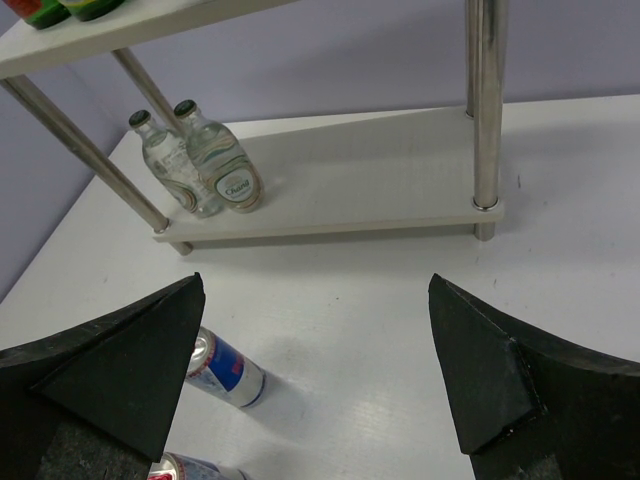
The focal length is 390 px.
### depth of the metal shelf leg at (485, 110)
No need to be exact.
34 centimeters

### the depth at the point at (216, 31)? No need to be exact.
66 centimeters

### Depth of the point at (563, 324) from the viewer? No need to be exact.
41 centimeters

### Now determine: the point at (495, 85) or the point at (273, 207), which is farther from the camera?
the point at (273, 207)

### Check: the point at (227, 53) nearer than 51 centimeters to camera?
no

